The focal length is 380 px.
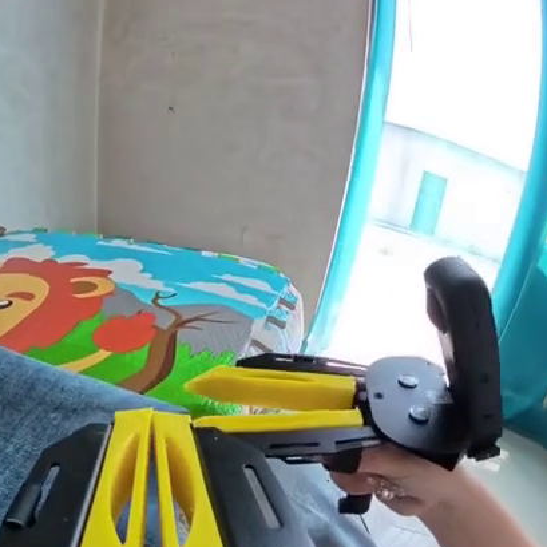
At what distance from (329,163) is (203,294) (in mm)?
1234

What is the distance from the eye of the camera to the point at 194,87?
1.65 m

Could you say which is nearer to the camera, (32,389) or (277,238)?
(32,389)

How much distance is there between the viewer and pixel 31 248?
0.76 m

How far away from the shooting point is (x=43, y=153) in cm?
140.8

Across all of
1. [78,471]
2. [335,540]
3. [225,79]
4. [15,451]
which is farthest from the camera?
[225,79]

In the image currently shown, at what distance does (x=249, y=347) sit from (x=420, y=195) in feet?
5.25

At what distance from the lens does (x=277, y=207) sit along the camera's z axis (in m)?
1.76

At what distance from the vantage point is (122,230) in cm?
188.0

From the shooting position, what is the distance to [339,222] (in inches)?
69.57

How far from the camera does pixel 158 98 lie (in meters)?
1.68

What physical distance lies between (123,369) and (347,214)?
5.097 ft

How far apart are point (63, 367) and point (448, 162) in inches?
73.58

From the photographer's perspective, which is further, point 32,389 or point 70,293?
point 70,293

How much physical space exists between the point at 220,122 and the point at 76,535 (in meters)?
1.79

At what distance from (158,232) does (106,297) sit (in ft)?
4.45

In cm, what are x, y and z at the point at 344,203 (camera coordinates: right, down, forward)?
(32.2, -32.0, 177.1)

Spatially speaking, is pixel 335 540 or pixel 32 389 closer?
pixel 32 389

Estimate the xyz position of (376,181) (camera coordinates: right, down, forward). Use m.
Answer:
(0.491, -0.449, 1.841)

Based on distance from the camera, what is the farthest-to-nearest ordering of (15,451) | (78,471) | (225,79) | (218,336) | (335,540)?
(225,79) > (218,336) > (335,540) > (15,451) > (78,471)

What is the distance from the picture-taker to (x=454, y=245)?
6.185 ft

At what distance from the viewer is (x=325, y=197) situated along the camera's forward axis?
68.26 inches

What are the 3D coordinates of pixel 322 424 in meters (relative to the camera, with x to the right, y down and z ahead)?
(0.028, 0.074, 0.184)
